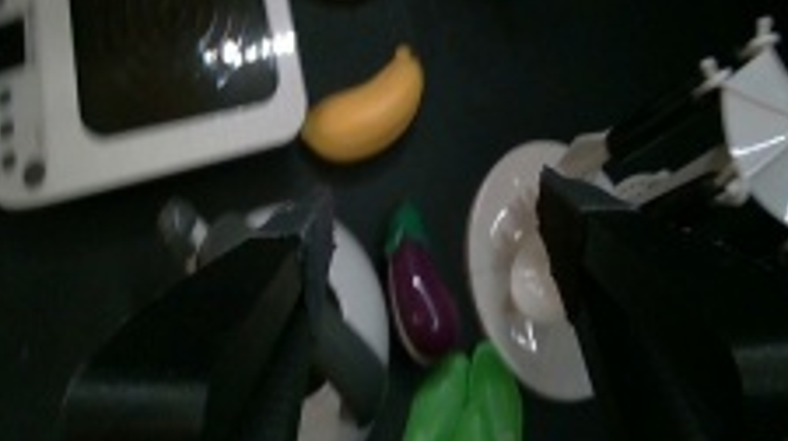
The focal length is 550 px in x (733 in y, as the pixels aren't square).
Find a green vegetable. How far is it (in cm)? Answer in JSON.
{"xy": [471, 435], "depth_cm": 36.5}
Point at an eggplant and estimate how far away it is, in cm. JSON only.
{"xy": [425, 288], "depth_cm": 35.1}
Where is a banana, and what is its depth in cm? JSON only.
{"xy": [369, 106], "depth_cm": 39.2}
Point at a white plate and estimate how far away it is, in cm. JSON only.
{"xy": [488, 264], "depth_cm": 40.5}
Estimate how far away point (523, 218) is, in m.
0.42
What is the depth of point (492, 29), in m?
0.47
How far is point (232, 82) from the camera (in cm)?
36.3
